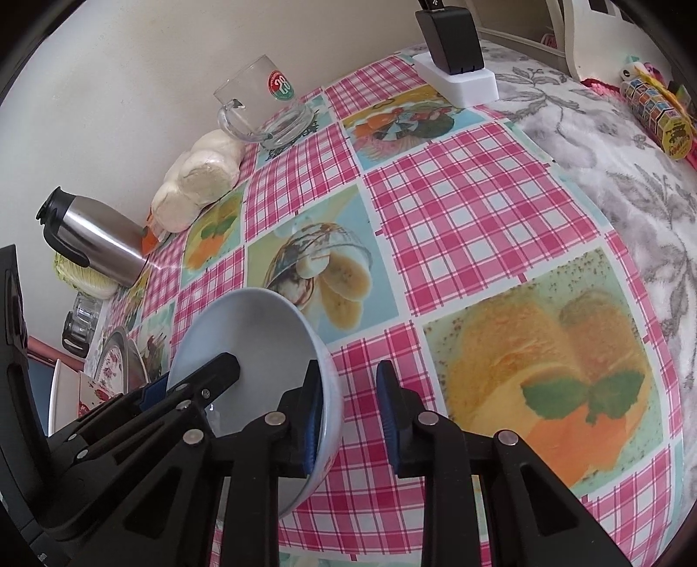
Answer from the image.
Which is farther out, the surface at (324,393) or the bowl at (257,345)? The bowl at (257,345) is farther.
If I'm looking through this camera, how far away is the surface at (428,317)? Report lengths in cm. Somewhere near 13.2 cm.
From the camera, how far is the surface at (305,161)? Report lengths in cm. That's 24.0 cm.
